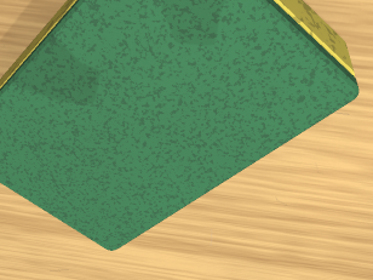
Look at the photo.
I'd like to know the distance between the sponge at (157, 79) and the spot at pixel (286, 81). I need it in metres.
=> 0.035 meters
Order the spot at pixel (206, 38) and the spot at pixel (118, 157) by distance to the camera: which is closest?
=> the spot at pixel (206, 38)
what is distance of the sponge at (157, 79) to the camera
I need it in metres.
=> 0.147 meters
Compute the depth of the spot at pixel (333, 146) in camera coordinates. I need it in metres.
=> 0.193 meters
